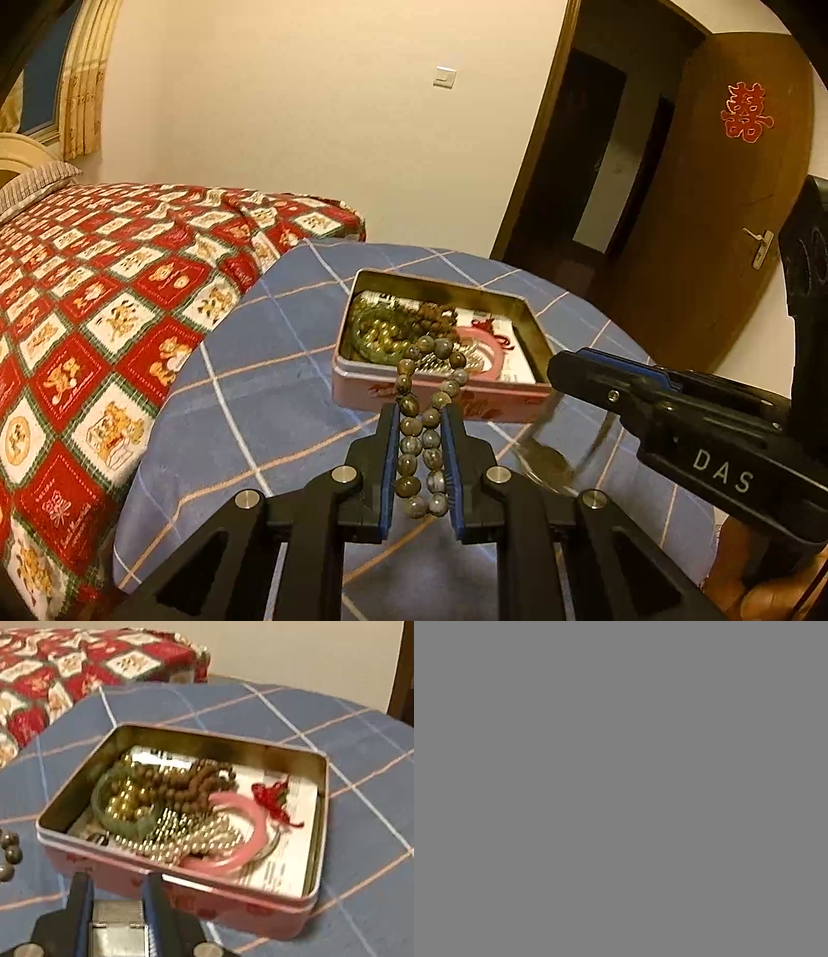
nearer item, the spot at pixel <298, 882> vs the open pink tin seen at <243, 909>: open pink tin seen at <243, 909>
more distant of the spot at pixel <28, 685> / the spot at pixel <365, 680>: spot at pixel <365, 680>
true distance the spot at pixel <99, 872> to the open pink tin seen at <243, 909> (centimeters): 10.0
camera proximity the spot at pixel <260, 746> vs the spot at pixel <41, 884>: spot at pixel <41, 884>
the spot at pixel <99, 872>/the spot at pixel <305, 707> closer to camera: spot at pixel <99, 872>
